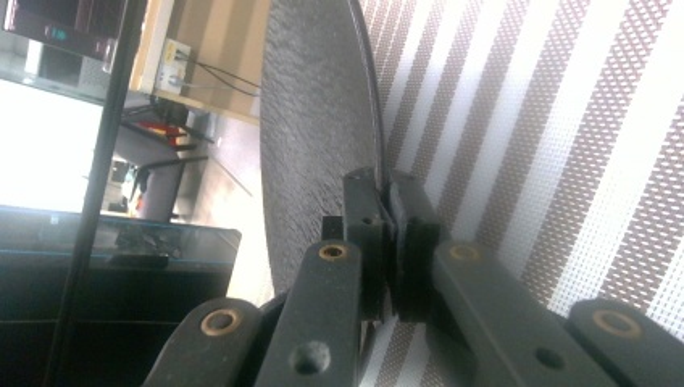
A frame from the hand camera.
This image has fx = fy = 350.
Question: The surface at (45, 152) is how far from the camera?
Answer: About 3474 mm.

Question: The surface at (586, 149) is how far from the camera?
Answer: About 112 mm.

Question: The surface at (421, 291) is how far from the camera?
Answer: About 81 mm.

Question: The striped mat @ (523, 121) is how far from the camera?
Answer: About 130 mm.

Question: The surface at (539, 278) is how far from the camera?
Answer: About 116 mm.

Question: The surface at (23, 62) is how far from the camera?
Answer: About 3453 mm.

